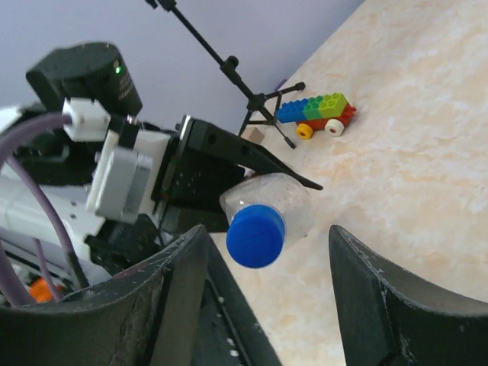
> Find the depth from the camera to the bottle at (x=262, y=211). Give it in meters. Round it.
0.17
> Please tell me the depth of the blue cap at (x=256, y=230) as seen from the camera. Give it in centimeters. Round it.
17
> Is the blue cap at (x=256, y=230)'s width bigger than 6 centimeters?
No
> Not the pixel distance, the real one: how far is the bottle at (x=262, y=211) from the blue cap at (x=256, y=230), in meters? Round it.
0.01
